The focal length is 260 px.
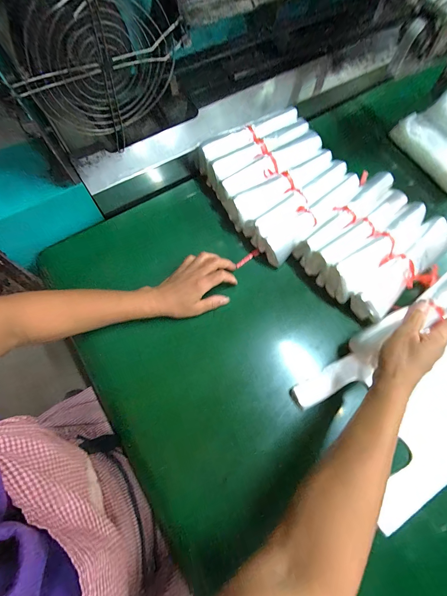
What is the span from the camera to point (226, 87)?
0.472 metres

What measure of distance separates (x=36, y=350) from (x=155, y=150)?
3.039ft

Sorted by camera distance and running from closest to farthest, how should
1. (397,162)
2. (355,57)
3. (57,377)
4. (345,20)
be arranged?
(345,20)
(355,57)
(397,162)
(57,377)

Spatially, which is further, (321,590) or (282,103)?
(282,103)

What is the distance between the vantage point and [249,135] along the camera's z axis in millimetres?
478

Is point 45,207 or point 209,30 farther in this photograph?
point 45,207

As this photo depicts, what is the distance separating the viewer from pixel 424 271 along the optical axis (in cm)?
42.1

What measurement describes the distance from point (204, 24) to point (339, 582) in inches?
24.11

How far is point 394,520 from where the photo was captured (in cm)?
29.9

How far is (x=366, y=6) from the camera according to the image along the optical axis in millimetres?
458

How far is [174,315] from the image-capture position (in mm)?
405

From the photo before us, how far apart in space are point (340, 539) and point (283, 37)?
2.198 ft

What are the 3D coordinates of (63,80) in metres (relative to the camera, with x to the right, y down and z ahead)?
(-0.174, -0.234, 0.297)

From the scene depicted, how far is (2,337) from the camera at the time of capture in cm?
31.5

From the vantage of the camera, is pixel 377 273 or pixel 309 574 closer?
pixel 309 574

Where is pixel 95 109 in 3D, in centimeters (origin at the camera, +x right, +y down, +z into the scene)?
(-16.6, -24.4, 35.2)

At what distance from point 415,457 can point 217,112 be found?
0.609 meters

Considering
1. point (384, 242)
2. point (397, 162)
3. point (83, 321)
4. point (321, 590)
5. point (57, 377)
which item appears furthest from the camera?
point (57, 377)

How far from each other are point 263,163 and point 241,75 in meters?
0.158

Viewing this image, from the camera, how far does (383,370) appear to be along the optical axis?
27.7 centimetres

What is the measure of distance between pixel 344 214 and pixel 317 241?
0.073 m

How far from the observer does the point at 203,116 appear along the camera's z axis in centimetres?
44.9

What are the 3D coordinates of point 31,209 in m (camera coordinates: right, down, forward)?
(-0.289, -0.132, 0.402)
